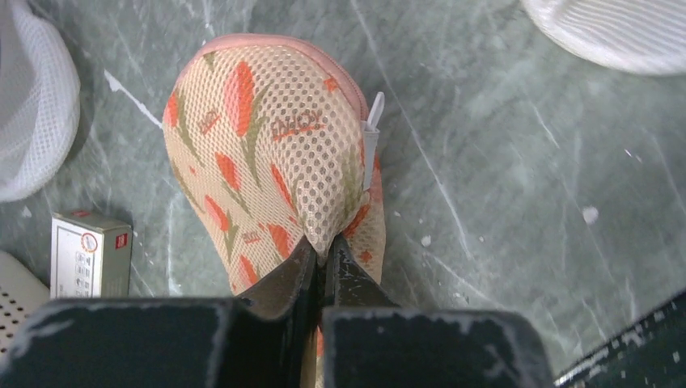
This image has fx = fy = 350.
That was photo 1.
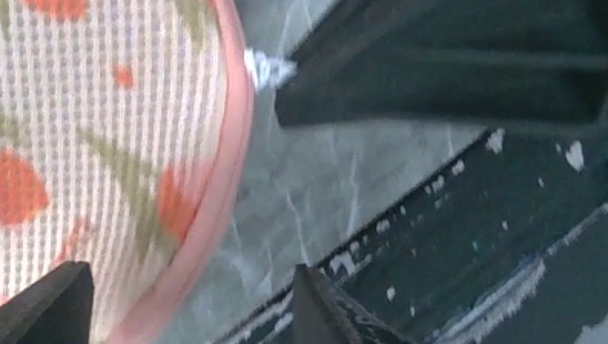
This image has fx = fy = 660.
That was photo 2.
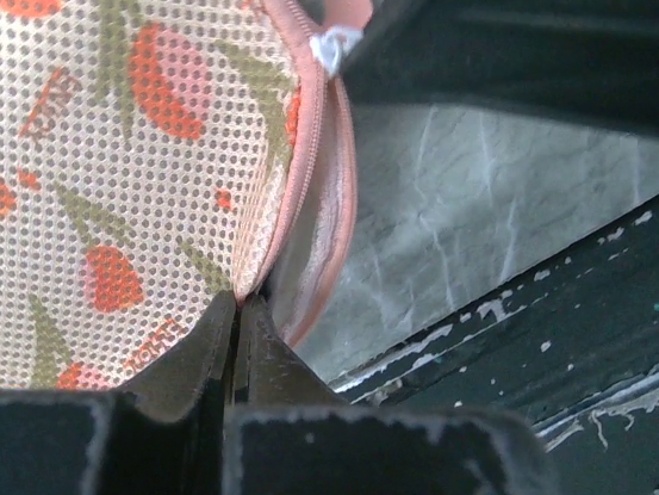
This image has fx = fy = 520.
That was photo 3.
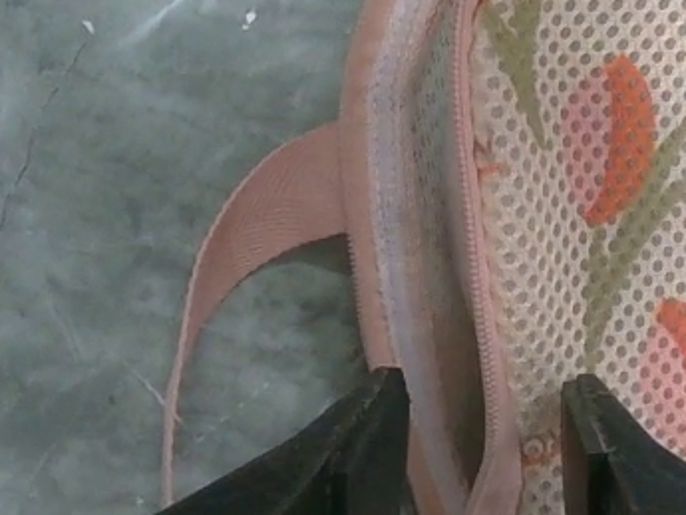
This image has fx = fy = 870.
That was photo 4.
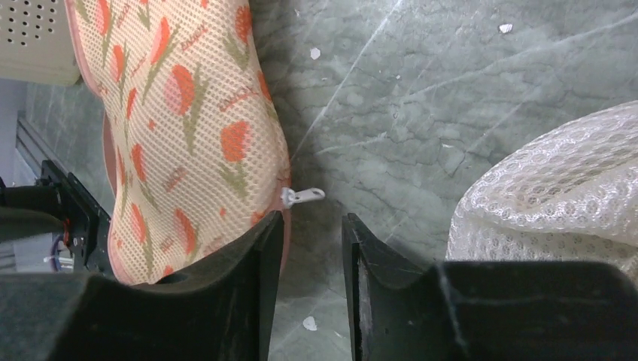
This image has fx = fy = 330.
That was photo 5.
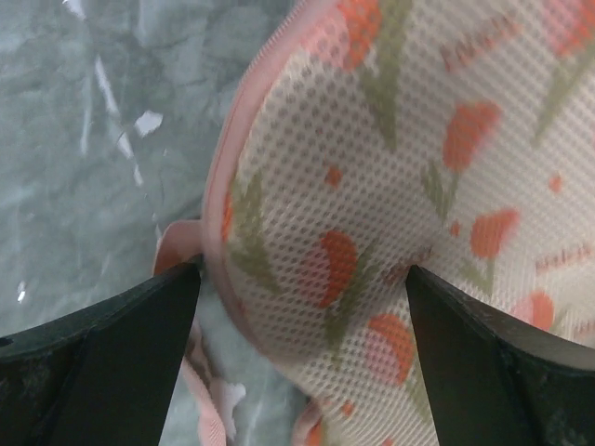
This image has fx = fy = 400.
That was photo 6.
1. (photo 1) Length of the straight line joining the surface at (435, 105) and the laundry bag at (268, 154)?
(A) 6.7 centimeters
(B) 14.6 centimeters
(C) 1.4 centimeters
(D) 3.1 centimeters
B
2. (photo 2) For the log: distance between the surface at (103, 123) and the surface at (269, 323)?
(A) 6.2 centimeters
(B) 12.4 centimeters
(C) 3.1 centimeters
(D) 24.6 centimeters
B
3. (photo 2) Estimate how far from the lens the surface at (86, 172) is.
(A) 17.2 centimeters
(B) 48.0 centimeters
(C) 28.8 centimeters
A
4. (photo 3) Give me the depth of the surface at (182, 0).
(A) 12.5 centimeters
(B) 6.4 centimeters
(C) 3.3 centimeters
A
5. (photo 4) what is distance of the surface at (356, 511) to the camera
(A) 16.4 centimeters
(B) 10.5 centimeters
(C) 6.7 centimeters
B
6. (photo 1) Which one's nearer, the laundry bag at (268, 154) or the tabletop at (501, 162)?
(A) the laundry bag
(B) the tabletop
A
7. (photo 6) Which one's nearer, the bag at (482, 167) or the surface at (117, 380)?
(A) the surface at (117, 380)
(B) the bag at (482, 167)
A
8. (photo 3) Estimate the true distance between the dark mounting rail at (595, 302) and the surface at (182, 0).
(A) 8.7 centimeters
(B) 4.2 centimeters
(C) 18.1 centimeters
C
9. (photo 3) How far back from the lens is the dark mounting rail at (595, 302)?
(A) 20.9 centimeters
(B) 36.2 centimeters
A
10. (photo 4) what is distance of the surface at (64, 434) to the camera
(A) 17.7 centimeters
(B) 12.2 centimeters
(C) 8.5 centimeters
A
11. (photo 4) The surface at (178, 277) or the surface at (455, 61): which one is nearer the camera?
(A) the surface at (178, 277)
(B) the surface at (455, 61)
B
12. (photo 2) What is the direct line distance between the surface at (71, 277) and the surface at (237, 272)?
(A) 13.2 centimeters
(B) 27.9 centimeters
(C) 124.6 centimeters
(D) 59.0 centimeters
A
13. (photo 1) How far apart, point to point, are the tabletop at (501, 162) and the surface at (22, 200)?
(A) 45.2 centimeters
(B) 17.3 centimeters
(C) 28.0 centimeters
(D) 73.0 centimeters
A
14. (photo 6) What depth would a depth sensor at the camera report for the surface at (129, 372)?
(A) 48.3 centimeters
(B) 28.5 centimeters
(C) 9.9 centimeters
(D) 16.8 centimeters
C
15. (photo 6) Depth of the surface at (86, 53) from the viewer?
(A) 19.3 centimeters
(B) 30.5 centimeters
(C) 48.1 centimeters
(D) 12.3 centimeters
D
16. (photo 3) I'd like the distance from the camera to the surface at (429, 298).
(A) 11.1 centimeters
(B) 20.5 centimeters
B
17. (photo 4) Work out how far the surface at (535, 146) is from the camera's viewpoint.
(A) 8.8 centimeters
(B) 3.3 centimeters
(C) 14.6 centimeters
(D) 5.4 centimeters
C
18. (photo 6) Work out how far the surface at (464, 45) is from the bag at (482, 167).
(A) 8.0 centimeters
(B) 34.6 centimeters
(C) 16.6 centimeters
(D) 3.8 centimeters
D
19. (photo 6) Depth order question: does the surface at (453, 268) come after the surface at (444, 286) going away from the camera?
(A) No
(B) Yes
B
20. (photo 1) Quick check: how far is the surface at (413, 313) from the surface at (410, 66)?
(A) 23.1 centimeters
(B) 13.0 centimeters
A
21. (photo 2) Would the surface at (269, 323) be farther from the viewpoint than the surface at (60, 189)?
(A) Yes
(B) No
A
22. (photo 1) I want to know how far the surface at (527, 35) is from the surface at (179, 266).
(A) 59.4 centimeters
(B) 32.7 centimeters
B
